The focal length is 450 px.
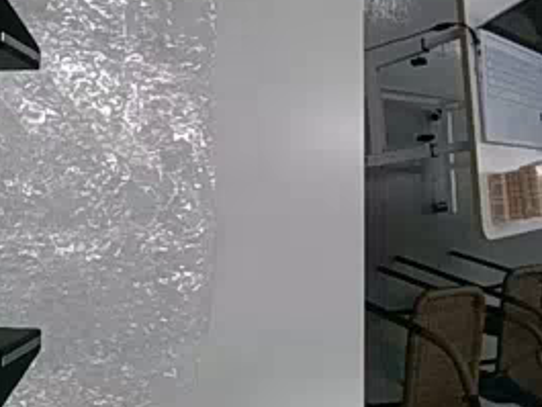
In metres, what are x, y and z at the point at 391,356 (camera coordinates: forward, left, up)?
(1.929, -0.507, -0.650)

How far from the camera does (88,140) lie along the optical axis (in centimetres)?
28.6

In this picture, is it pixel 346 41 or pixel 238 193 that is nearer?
pixel 238 193

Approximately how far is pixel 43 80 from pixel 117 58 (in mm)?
56

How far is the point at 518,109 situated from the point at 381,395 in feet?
4.25

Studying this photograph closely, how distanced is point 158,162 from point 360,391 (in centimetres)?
35.0

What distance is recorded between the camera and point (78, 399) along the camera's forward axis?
0.29 m

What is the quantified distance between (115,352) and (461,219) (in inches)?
90.46

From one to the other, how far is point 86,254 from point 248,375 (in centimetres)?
19.5

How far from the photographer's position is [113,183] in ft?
0.97

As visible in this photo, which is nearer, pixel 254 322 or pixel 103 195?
pixel 103 195

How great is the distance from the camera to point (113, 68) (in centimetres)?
30.1

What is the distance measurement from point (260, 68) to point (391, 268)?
5.187 ft

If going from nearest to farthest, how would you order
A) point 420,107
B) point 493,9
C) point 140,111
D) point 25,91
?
point 25,91, point 140,111, point 493,9, point 420,107

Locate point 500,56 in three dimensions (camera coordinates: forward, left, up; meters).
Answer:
(1.012, -0.505, 0.327)

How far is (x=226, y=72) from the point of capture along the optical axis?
39.6cm

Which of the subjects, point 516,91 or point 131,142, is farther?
point 516,91

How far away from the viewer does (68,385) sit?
11.04 inches

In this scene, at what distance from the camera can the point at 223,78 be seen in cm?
39.5

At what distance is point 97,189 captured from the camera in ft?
0.95

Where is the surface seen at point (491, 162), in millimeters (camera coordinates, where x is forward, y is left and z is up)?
(974, -467, 88)

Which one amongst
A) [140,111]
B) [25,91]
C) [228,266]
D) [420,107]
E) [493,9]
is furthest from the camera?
[420,107]

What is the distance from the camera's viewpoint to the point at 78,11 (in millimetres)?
293
